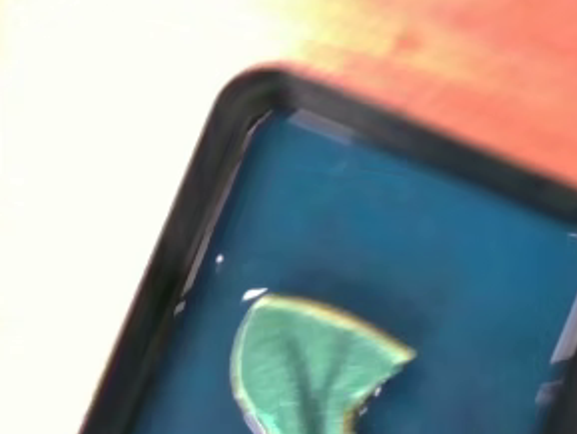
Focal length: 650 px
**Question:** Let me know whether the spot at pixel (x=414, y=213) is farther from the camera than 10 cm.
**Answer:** Yes

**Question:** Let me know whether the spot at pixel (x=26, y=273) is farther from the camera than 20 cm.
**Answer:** Yes

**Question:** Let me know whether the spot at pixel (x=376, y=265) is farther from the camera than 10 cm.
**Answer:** Yes

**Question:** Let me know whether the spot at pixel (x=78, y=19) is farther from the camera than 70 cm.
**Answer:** No

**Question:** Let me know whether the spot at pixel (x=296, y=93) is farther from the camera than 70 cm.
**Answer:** No

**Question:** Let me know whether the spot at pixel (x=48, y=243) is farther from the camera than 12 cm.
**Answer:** Yes

